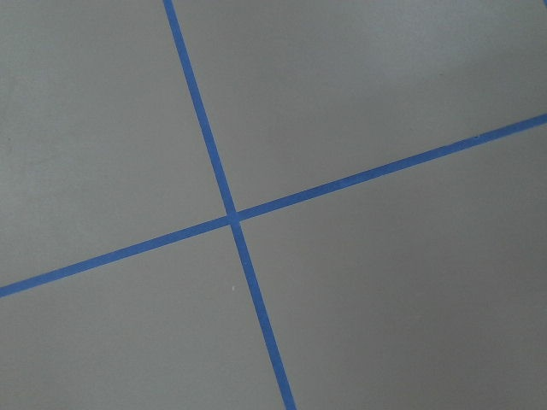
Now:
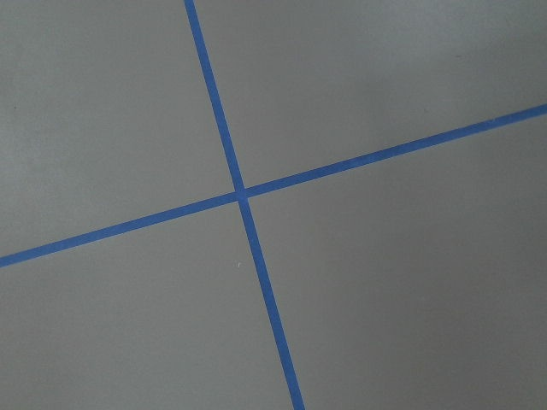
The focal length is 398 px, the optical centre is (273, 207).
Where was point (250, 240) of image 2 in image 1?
[244, 263]
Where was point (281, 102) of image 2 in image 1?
[269, 126]
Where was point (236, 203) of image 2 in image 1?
[228, 227]
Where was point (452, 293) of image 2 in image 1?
[443, 309]
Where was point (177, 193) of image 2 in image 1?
[170, 219]
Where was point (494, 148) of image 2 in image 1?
[479, 164]
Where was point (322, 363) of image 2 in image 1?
[318, 382]
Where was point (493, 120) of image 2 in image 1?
[478, 136]
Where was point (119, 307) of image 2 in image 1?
[116, 334]
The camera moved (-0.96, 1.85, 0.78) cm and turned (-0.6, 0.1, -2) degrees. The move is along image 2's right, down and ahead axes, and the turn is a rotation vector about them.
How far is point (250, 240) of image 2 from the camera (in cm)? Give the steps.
Same point in image 1: (244, 263)
Lens distortion: small
Without the rotation = (244, 263) rotated by (0.6, -0.1, 2) degrees = (241, 258)
Shift in y = 258 - 240 = 18 px
Pixels from centre = 258 - 207 = 51 px
Depth = (focal length * move down - pixels from centre * move ahead) / shift = (398 * 1.85 - 51 * 0.78) / 18 = (736.3 - 39.78) / 18 = 696.52 / 18 = 38.7 cm
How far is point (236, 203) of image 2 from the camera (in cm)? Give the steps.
Same point in image 1: (228, 227)
Lens distortion: small
Without the rotation = (228, 227) rotated by (0.6, -0.1, 2) degrees = (227, 221)
Shift in y = 221 - 203 = 18 px
Pixels from centre = 221 - 207 = 14 px
Depth = (focal length * move down - pixels from centre * move ahead) / shift = (398 * 1.85 - 14 * 0.78) / 18 = (736.3 - 10.92) / 18 = 725.38 / 18 = 40.3 cm
